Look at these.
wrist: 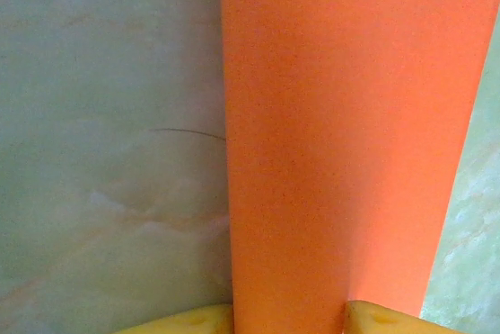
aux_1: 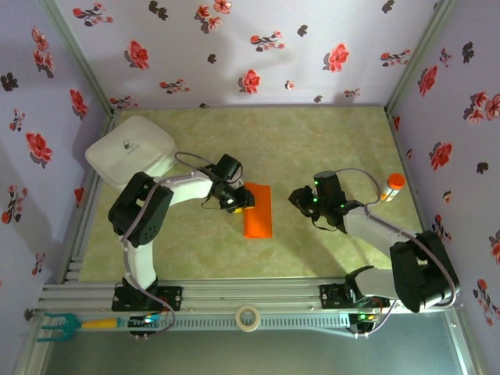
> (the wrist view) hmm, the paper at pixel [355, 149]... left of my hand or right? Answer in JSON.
{"value": "right"}
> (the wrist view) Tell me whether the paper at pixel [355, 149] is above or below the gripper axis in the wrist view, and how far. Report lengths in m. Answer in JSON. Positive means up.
{"up_m": 0.039}
